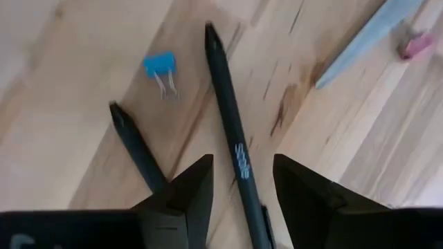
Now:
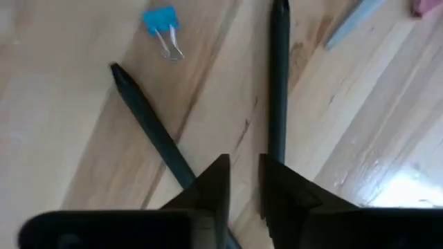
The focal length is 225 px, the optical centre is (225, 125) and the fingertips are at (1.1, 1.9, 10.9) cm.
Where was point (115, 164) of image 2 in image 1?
[107, 200]
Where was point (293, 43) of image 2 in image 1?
[287, 85]
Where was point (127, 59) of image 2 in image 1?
[127, 98]
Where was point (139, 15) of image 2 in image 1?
[140, 60]
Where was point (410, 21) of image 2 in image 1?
[402, 63]
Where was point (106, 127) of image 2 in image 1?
[101, 163]
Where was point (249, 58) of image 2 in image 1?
[246, 97]
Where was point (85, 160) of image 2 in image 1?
[78, 195]
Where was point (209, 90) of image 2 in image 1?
[204, 128]
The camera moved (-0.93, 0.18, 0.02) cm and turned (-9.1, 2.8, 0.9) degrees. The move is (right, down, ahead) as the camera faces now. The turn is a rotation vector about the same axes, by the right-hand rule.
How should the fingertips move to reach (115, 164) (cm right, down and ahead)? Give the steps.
Match in image 1: (107, 200)
Lens distortion: small
Without the rotation = (107, 200) rotated by (9.1, -2.8, -0.9) degrees = (99, 165)
Shift in x = 99 - 115 = -16 px
Pixels from centre = 99 - 225 = -126 px
Depth = (focal length * move right - pixels from centre * move ahead) / shift = (225 * (-0.93) - (-126) * 0.02) / (-16) = (-209.25 - (-2.52)) / (-16) = -206.73 / (-16) = 12.9 cm
Right of the camera = (x - centre x) * depth / focal length = (115 - 225) * 12.9 / 225 = -6.3 cm
Down from the camera = (y - centre y) * depth / focal length = (164 - 125) * 12.9 / 225 = 2.2 cm
Offset = (right, down, depth) - fingertips = (-6.3, 2.2, 12.9) - (1.1, 1.9, 10.9) = (-7.4, 0.3, 2.0) cm
Between the fingers? no
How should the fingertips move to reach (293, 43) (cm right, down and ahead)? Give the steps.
Match in image 1: (287, 85)
Lens distortion: small, but the parallax is too slight for a reliable depth
Depth ~ 12.1 cm
Right of the camera = (x - centre x) * depth / focal length = (293 - 225) * 12.1 / 225 = 3.7 cm
Down from the camera = (y - centre y) * depth / focal length = (43 - 125) * 12.1 / 225 = -4.4 cm
Offset = (right, down, depth) - fingertips = (3.7, -4.4, 12.1) - (1.1, 1.9, 10.9) = (2.6, -6.3, 1.2) cm
Between the fingers? no
